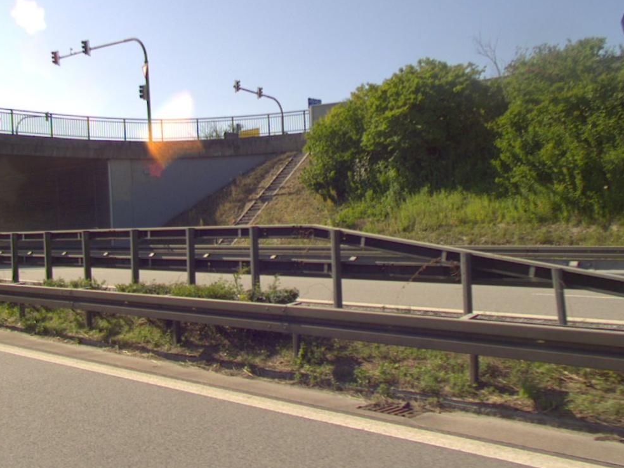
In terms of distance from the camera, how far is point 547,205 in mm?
21970

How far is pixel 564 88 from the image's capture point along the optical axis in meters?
22.4

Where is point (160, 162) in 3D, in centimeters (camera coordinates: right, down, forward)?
(-870, -395, 3539)

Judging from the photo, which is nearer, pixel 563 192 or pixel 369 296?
pixel 369 296

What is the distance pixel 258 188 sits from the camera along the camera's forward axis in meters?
33.2

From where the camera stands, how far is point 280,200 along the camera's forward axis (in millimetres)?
31009

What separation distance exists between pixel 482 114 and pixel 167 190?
17770 millimetres

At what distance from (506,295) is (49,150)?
26.3 meters

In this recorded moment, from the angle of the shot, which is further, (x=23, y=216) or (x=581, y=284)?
(x=23, y=216)

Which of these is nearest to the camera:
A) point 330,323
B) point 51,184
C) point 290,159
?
point 330,323

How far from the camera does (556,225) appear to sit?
21.6 meters

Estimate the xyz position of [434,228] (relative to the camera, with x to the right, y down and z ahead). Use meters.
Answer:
(4.37, -0.19, 23.93)

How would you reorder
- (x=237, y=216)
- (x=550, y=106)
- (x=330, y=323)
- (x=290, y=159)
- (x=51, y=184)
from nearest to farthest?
(x=330, y=323)
(x=550, y=106)
(x=237, y=216)
(x=290, y=159)
(x=51, y=184)

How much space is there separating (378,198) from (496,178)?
472 cm

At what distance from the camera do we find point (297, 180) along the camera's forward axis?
105ft

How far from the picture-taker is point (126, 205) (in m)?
34.3

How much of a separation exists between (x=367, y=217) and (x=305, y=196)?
16.1ft

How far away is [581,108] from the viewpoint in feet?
80.3

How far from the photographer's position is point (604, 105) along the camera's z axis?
21409 millimetres

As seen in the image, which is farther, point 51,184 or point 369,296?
point 51,184

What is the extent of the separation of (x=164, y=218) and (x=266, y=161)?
6639 millimetres

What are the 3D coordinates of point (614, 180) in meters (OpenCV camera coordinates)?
(9.25, -1.60, 21.08)

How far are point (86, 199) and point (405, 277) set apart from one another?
100 feet
